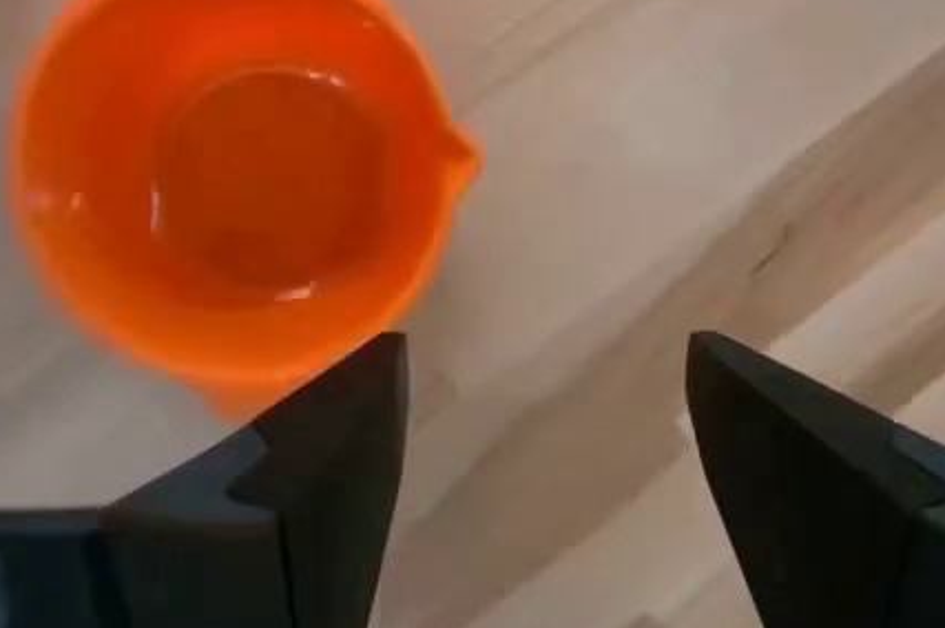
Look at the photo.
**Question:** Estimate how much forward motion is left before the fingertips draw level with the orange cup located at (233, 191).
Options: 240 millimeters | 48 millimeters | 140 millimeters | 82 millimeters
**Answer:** 82 millimeters

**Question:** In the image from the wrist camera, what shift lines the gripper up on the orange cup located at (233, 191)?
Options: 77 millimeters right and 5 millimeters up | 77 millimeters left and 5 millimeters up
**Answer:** 77 millimeters left and 5 millimeters up

